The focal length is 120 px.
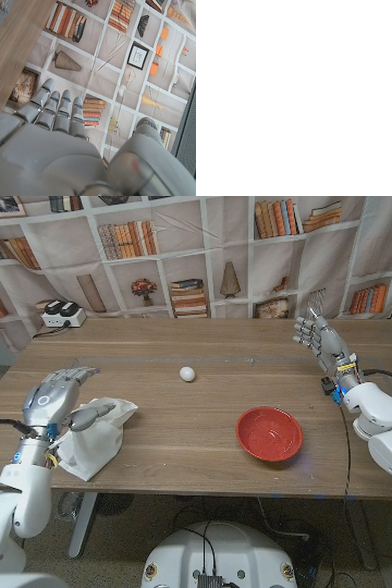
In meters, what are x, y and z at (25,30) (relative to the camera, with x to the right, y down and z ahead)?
(-0.227, -0.194, 0.349)

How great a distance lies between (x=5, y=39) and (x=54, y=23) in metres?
0.311

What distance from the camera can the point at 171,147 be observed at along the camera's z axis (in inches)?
29.37

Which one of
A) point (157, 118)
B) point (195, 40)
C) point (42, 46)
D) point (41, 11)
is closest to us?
point (41, 11)

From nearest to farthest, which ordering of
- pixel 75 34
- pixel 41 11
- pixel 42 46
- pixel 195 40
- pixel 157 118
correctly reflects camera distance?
pixel 41 11 → pixel 42 46 → pixel 75 34 → pixel 157 118 → pixel 195 40

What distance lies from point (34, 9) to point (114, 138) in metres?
0.581

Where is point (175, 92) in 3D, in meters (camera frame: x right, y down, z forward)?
(0.418, -0.027, 0.763)

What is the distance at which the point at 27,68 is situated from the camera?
46.9 cm

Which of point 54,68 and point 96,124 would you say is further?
point 96,124

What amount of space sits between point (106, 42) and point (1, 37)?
46.3 cm

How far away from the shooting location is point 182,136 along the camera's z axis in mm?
1444

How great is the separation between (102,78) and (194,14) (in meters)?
0.659

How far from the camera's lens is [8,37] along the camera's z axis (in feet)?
0.896

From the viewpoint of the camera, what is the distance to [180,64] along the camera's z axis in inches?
30.63

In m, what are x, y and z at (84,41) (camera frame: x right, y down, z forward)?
(-0.070, -0.243, 0.572)

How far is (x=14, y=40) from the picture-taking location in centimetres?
30.6

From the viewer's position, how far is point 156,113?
714mm

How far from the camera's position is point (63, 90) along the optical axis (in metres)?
0.527

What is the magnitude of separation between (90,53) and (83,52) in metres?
0.034

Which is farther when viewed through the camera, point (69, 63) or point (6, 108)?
point (69, 63)

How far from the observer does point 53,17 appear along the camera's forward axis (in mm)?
521

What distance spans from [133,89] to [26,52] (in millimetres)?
522

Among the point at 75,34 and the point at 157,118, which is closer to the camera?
the point at 75,34
